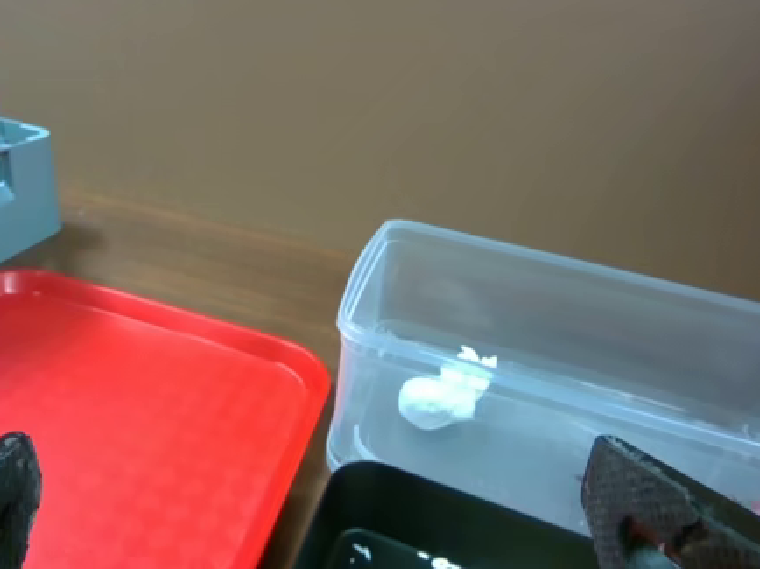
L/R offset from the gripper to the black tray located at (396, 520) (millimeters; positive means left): -44
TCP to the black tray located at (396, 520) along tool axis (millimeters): 145
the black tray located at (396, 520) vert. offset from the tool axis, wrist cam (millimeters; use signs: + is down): 184
